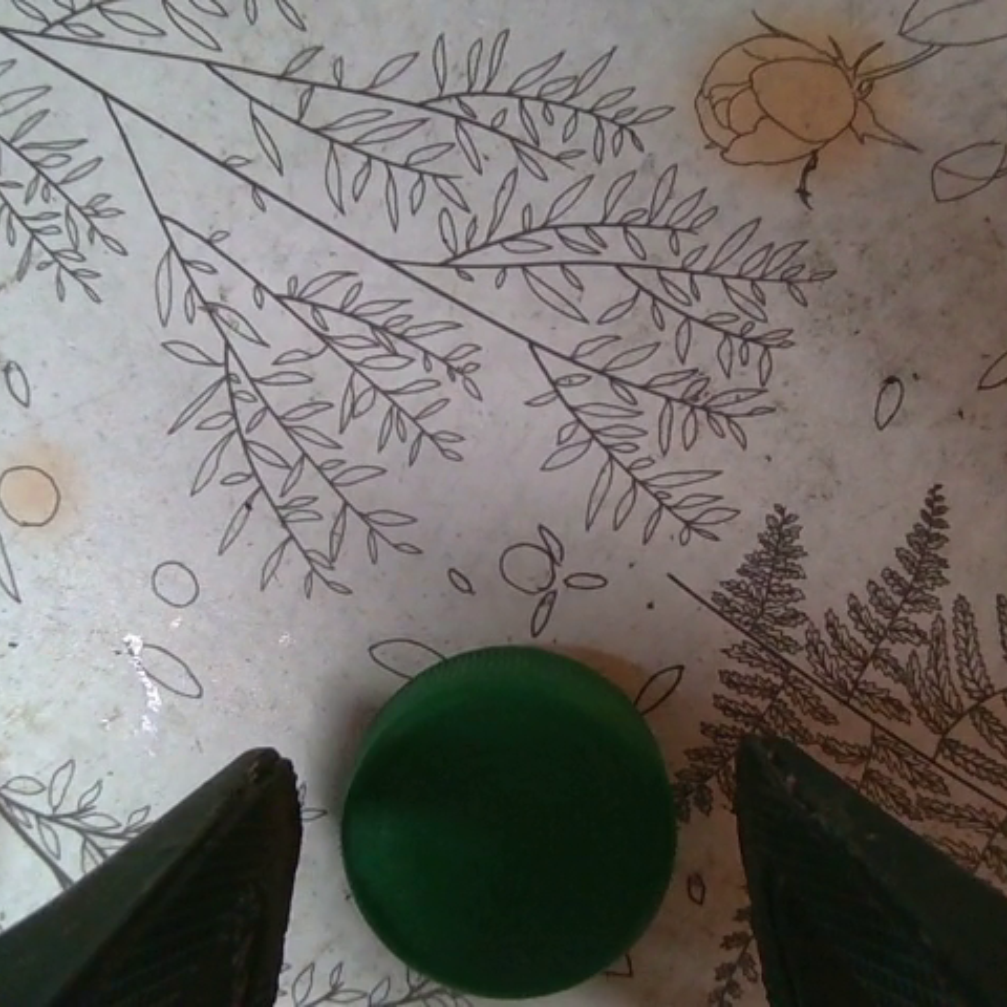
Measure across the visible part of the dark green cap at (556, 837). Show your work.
True size ≈ 3.9 cm
Endpoints: (354, 774), (672, 874)
Apparent size = √((672 - 354)² + (874 - 774)²) = 333 px
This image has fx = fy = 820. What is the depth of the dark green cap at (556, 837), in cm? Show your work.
Depth = focal length × true size / apparent size = 820 × 3.9 / 333 = 9.6 cm
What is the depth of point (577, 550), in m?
0.102
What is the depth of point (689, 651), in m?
0.103
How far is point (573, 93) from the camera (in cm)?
10.0
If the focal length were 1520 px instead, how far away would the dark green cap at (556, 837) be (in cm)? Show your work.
Depth = focal length × true size / apparent size = 1520 × 3.9 / 333 = 17.8 cm
